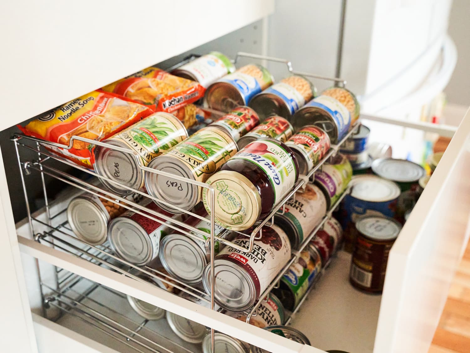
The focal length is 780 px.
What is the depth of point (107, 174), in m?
0.89
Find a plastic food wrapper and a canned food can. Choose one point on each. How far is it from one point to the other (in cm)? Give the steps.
Plastic food wrapper: pixel (85, 123), depth ≈ 90.0 cm
Canned food can: pixel (141, 144), depth ≈ 85.7 cm
Offset in the image plane ≈ 7.5 cm
Depth offset = 90.0 - 85.7 = 4.3 cm
Total distance = √(offset in the image plane² + depth offset²) = √(7.5² + 4.3²) = 8.6 cm
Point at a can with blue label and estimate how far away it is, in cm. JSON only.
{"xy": [367, 203], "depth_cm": 108.9}
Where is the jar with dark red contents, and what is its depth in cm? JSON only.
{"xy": [251, 183], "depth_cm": 81.3}
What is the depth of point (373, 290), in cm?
103.5
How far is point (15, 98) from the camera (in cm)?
79.0
